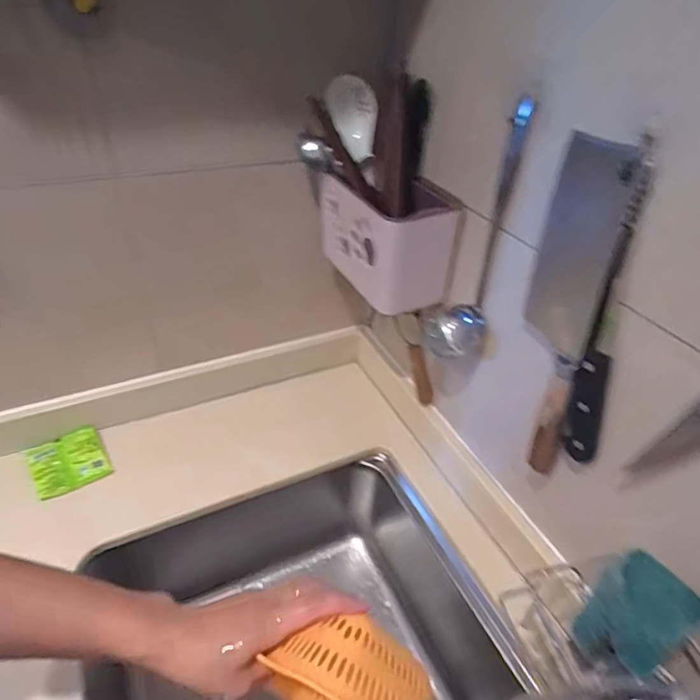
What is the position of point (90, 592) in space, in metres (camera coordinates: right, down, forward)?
(-0.182, 0.170, 0.349)

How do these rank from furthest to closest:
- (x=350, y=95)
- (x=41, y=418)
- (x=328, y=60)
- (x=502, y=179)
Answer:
(x=328, y=60) > (x=41, y=418) > (x=350, y=95) > (x=502, y=179)

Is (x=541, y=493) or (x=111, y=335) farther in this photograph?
(x=111, y=335)

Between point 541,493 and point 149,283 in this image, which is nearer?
point 541,493

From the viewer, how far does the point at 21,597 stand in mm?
328

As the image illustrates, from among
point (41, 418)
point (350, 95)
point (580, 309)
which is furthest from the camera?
point (41, 418)

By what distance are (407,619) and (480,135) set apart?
2.235ft

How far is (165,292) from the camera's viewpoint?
775mm

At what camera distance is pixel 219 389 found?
0.78 metres

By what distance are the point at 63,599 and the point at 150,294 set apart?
0.51 m

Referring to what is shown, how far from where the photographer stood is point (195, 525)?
2.665ft

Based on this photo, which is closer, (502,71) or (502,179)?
(502,179)

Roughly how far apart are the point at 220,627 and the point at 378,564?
1.584 feet

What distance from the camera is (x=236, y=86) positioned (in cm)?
72.3

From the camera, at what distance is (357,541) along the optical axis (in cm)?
81.2

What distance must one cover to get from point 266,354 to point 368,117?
1.239 ft

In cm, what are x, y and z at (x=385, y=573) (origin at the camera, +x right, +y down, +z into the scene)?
(5.6, 35.0, 77.9)

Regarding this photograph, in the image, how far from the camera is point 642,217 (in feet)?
1.21

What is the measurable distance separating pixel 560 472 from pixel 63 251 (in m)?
0.65

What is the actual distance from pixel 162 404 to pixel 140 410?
0.03 metres

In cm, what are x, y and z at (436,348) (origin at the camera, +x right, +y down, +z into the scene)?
(10.3, -0.2, 59.3)

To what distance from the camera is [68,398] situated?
2.259 feet

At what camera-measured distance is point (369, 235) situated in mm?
568
